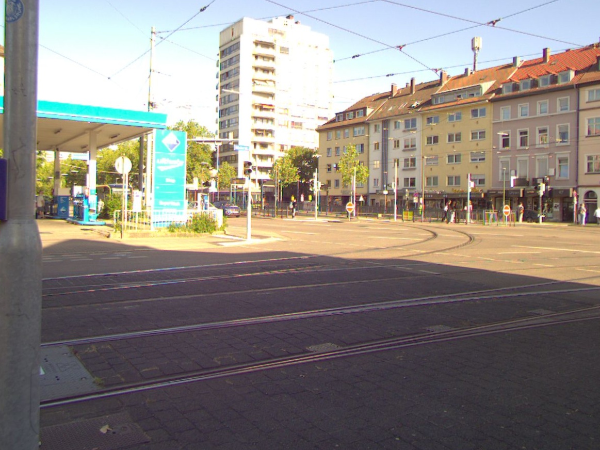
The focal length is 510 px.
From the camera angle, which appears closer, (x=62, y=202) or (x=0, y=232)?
(x=0, y=232)

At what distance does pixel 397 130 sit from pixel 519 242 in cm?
6246

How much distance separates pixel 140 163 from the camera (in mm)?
32807

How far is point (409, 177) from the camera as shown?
79394mm

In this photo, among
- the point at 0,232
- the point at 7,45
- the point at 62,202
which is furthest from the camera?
the point at 62,202

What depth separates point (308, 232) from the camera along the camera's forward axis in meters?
22.4

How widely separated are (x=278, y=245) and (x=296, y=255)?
3119 mm

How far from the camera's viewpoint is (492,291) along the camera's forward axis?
26.8ft

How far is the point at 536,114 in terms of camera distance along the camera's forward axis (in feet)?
202

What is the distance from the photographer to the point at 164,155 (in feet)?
63.1

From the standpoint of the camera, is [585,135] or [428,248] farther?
[585,135]

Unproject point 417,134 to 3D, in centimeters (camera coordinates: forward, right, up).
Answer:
(7491, 1664, 1244)

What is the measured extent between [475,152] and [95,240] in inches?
2395

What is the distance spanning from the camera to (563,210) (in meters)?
60.4

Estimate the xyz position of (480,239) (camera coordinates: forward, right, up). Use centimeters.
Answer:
(1899, 633, -46)

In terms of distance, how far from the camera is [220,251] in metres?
13.4

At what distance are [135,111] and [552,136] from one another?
2053 inches

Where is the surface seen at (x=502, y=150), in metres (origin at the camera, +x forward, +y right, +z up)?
(65.08, 24.47, 8.86)

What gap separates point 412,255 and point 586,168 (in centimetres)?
5282

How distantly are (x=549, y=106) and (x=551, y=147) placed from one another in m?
4.51

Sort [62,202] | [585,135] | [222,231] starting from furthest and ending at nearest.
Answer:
1. [585,135]
2. [62,202]
3. [222,231]

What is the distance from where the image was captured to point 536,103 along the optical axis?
61928 millimetres

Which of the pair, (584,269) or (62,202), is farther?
(62,202)
